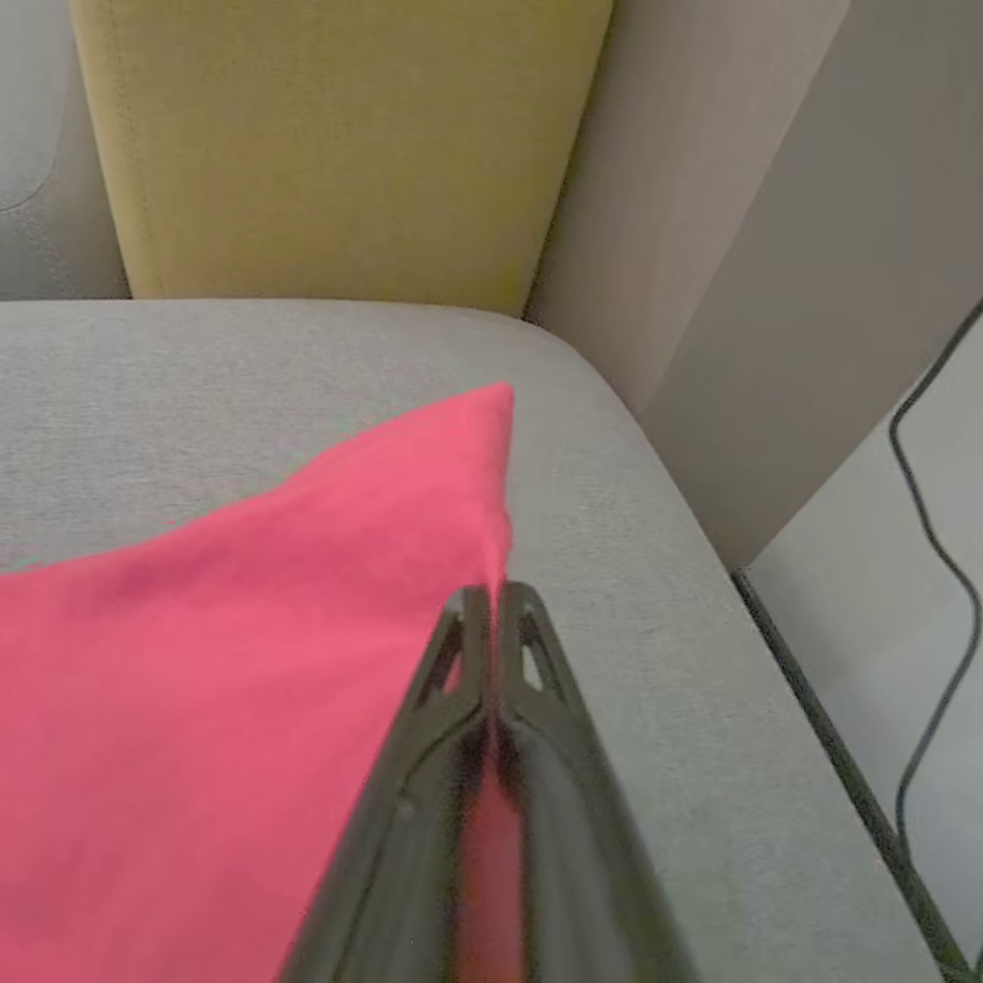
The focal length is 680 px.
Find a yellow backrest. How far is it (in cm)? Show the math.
Location: (344, 137)
Endpoints: (100, 159), (571, 159)
Span in the image = 571 − 100 = 471 px
Actual span ≈ 31.0 cm
Depth = focal length × actual span / span in the image = 680 × 31.0 / 471 = 44.8 cm
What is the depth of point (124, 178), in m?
0.418
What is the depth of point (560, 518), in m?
0.347
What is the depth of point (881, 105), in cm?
35.0
